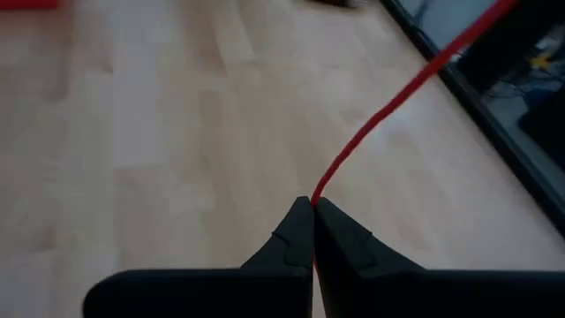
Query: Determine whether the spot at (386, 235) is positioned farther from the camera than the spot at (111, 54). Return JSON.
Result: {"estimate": false}
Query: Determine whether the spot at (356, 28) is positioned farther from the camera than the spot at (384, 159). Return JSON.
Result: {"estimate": true}
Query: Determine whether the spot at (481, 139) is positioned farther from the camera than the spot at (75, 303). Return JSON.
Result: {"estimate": true}
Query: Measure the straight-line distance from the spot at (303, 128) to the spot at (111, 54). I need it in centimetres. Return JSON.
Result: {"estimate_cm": 24.7}
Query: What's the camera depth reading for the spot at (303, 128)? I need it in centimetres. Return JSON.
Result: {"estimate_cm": 34.4}
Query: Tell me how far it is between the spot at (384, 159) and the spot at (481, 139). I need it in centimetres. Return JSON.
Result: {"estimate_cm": 17.7}
